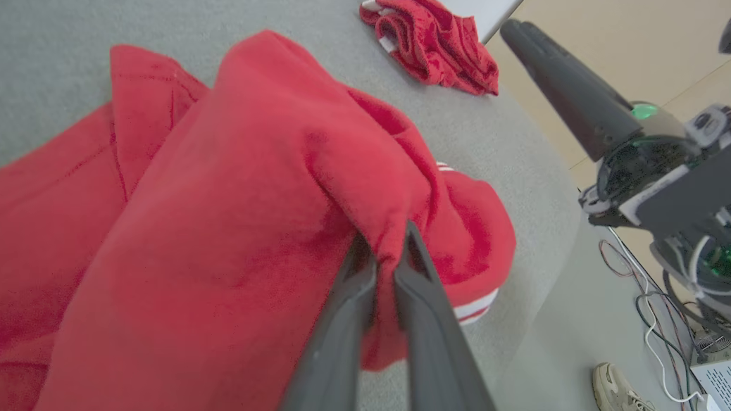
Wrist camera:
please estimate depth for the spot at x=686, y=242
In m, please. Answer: About 0.152 m
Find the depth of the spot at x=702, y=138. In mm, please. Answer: About 138 mm
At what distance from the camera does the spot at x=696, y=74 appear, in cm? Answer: About 89.5 cm
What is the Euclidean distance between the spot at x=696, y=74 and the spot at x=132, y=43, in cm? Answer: About 130.7 cm
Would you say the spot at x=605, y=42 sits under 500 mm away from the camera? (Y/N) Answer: N
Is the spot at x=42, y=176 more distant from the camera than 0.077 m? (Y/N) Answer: Y
